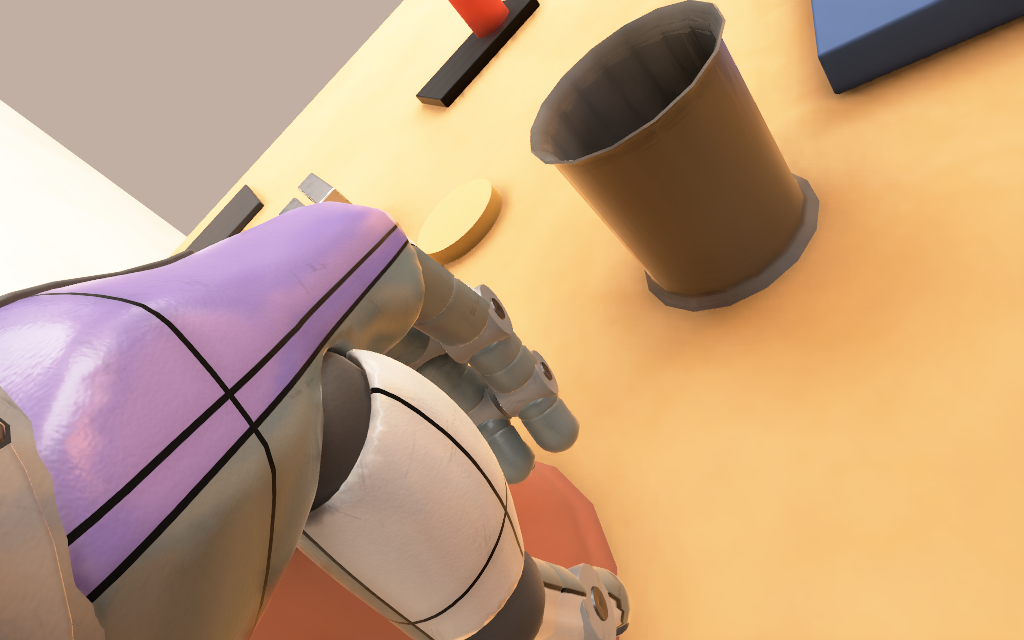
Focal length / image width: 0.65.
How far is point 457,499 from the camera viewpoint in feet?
0.310

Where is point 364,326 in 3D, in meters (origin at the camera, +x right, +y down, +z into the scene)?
(-0.023, 0.001, 0.104)

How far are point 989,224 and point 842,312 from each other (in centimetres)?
5.8

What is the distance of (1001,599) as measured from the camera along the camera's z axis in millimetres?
183

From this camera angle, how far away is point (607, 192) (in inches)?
10.81

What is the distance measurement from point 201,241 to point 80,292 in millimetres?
1070

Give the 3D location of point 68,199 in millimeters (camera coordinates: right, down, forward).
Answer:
(-1151, -313, 1762)

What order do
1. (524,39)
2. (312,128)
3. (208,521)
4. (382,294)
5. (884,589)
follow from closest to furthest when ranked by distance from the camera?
(208,521), (382,294), (884,589), (524,39), (312,128)

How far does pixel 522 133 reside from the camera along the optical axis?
1.827ft

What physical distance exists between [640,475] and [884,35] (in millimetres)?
232

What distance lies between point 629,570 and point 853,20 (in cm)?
27.7

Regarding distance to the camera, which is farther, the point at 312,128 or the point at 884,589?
the point at 312,128

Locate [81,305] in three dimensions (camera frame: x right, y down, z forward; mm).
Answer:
(-43, -1, 68)

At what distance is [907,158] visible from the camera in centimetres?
29.1

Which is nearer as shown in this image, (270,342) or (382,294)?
(270,342)

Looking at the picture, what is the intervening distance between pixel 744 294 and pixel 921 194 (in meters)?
0.079

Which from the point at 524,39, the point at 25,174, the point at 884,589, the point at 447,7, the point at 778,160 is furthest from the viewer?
the point at 25,174

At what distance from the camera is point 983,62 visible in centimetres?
29.6

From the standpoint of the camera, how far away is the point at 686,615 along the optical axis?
23.4 cm

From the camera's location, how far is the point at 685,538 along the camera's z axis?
25.1cm

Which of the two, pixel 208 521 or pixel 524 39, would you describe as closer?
pixel 208 521

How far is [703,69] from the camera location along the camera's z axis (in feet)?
0.793

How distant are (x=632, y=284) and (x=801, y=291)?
92 mm
